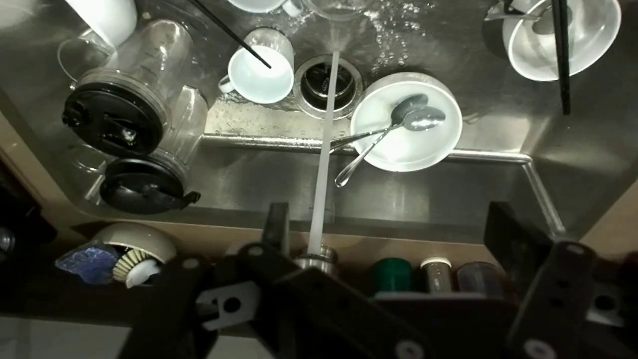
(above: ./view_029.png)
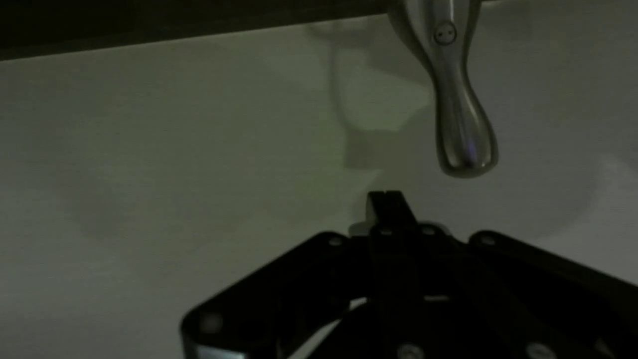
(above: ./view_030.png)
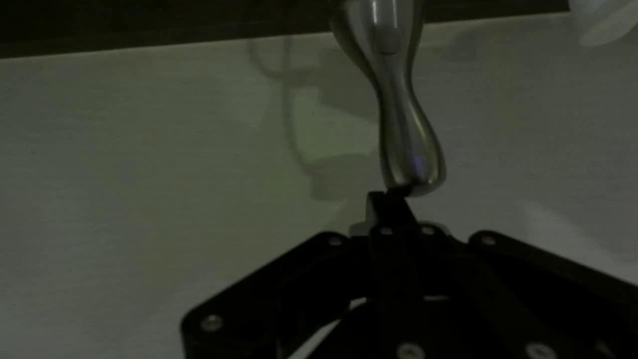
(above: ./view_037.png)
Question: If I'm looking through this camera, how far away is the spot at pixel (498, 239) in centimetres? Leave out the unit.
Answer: 12.0

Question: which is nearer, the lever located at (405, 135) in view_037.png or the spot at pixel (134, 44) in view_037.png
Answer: lever located at (405, 135) in view_037.png

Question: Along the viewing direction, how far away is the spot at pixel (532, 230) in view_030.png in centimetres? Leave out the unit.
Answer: 31.1

